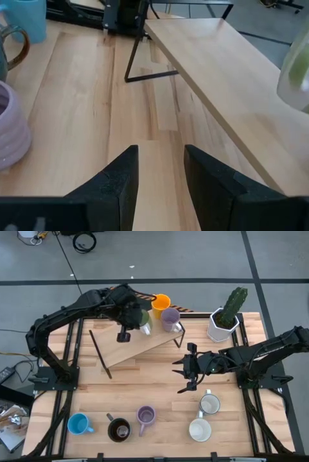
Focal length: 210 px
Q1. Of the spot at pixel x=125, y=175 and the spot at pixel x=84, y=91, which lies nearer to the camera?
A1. The spot at pixel x=125, y=175, it seems.

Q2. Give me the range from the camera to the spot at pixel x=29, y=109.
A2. 350 mm or so.

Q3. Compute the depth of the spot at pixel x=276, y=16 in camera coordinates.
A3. 3570 mm.

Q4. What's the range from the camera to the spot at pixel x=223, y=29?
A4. 418 mm, roughly.

